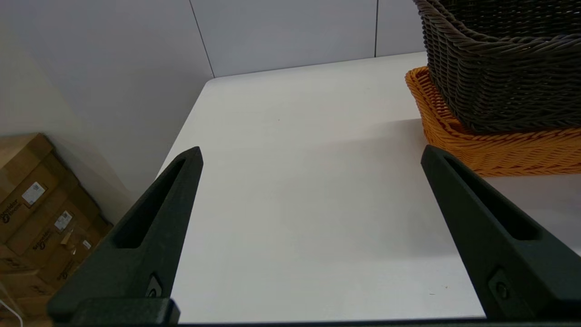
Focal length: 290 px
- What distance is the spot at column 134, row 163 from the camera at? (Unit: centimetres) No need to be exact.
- 93 cm
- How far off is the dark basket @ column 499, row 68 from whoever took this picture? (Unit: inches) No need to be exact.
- 10 in
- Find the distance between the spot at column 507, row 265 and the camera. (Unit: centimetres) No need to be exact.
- 7 cm
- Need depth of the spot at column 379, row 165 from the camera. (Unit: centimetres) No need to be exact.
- 42 cm
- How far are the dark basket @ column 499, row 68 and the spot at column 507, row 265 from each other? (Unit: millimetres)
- 256 mm
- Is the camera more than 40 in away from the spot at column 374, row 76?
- no
